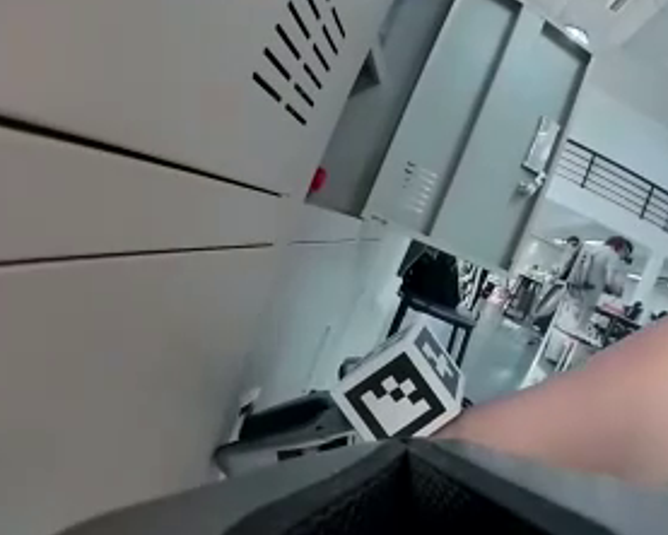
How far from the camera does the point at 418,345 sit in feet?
0.76

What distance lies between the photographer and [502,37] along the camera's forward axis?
1.513ft

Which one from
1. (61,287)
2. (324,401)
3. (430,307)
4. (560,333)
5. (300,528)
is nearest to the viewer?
(300,528)

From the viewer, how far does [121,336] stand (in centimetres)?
12.4

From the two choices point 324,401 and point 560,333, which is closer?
point 324,401

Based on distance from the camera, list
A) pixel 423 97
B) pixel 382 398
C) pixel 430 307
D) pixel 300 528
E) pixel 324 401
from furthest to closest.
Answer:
pixel 430 307, pixel 423 97, pixel 324 401, pixel 382 398, pixel 300 528

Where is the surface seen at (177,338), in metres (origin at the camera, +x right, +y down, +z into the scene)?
(-0.072, 0.032, 0.163)

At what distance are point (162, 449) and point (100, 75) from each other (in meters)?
0.18

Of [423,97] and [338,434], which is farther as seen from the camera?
[423,97]

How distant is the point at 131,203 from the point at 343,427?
0.680 ft

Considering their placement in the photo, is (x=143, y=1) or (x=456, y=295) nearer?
(x=143, y=1)

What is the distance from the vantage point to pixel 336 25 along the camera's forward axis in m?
0.17

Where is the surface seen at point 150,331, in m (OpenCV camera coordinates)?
(-0.073, 0.025, 0.141)

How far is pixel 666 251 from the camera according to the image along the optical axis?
495.8cm

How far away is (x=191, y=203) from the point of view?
136 mm

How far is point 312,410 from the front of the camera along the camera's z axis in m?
0.29

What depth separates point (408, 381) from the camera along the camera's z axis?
22.9cm

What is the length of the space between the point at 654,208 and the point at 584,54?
7.01 metres

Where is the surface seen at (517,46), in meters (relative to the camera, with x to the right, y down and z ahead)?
(0.268, -0.342, 0.460)

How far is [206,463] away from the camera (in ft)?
0.86

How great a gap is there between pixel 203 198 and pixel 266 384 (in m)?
0.26

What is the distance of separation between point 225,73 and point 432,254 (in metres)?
1.48

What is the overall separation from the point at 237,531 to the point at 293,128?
0.576 feet
